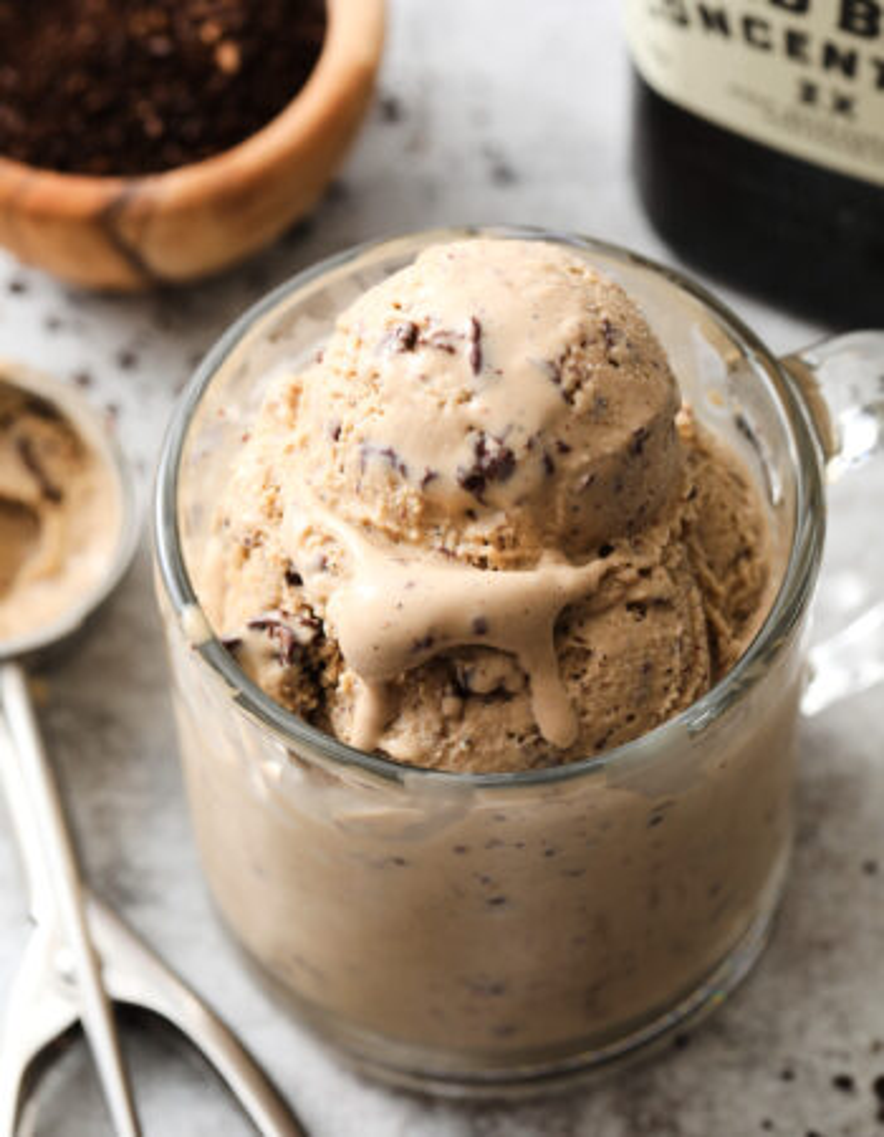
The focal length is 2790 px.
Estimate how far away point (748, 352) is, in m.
0.38
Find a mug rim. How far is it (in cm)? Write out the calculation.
Position in the image: (539, 776)
Edge pixels: (155, 539), (822, 519)
Size in pixels = √((822 − 155)² + (539 − 519)²) = 667 px
Actual size ≈ 8.5 cm
Depth = focal length × actual size / size in pixels = 2790 × 8.5 / 667 = 35.6 cm
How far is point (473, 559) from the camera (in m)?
0.35
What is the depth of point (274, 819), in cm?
36.8
